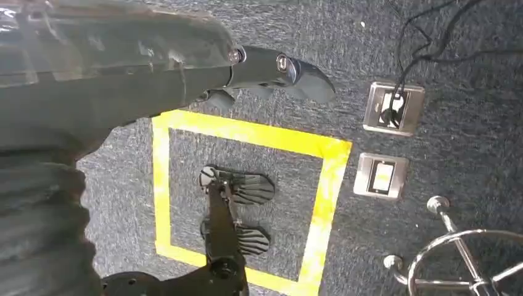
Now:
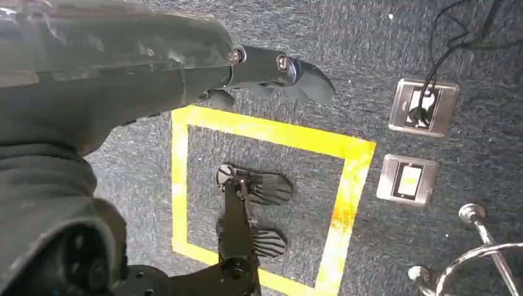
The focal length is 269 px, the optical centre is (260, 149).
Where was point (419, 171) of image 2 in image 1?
[391, 167]
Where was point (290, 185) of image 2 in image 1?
[272, 185]
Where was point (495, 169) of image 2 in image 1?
[457, 164]
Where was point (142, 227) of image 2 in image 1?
[123, 231]
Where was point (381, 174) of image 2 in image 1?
[357, 171]
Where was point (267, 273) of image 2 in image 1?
[253, 270]
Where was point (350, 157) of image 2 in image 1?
[328, 156]
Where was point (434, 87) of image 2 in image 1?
[403, 90]
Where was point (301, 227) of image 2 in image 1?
[284, 225]
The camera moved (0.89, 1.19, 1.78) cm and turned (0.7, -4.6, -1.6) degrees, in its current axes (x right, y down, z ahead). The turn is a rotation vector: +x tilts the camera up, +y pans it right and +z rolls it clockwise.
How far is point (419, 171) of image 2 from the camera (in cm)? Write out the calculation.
In image 1: (391, 167)
Lens distortion: small
With the camera's turn undone = (391, 167) rotated by (-0.7, 4.6, 1.6) degrees = (418, 175)
Parallax in y = 175 − 171 = 4 px, too small to triangulate
Depth ≈ 54.2 cm
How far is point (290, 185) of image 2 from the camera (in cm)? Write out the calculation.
In image 1: (272, 185)
Lens distortion: small
With the camera's turn undone = (272, 185) rotated by (-0.7, 4.6, 1.6) degrees = (293, 189)
Parallax in y = 189 − 185 = 4 px, too small to triangulate
Depth ≈ 65.7 cm
